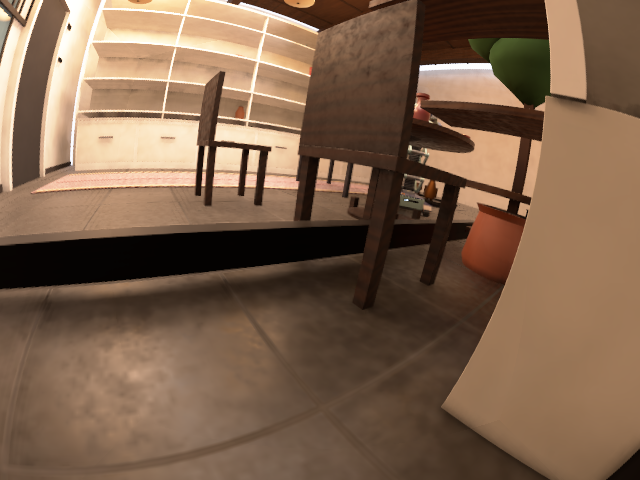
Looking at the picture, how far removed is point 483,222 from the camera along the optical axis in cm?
125.0

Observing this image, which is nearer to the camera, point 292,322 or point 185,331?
point 185,331

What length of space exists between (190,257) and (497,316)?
2.472 feet

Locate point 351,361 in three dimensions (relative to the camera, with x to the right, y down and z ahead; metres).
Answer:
(0.072, 0.278, 0.562)

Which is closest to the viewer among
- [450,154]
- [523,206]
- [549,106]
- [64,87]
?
[549,106]

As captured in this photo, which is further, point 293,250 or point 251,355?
point 293,250

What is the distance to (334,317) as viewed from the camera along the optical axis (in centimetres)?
73.1

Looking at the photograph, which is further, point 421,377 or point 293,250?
point 293,250

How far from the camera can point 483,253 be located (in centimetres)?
121.7

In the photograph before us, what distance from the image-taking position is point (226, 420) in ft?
1.17

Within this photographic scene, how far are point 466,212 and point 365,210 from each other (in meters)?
4.08

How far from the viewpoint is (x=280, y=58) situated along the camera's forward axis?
5073mm

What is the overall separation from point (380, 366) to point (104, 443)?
0.58 m

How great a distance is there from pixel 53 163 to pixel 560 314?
220.16 inches

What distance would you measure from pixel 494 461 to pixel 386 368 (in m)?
0.33

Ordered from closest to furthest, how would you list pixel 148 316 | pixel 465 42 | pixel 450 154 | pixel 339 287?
1. pixel 148 316
2. pixel 339 287
3. pixel 465 42
4. pixel 450 154

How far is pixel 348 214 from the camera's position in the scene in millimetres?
2203

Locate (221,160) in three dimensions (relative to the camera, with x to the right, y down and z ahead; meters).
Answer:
(-1.798, -1.451, 4.483)

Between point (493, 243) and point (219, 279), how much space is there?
1.28 m

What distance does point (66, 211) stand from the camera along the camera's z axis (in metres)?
1.15

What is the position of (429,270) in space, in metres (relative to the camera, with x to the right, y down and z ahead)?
(0.449, 0.125, 1.023)

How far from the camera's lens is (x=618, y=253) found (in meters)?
0.20

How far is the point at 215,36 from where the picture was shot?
3.97 m
